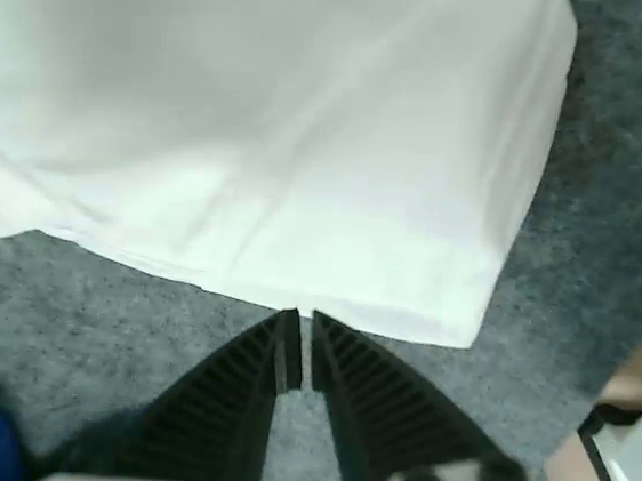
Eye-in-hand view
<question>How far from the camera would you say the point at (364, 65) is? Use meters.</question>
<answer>0.155</answer>
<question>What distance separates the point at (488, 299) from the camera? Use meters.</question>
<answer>0.190</answer>
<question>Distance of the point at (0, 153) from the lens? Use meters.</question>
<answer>0.170</answer>
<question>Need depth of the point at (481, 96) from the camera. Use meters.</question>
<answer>0.159</answer>
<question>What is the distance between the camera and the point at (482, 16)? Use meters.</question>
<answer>0.150</answer>
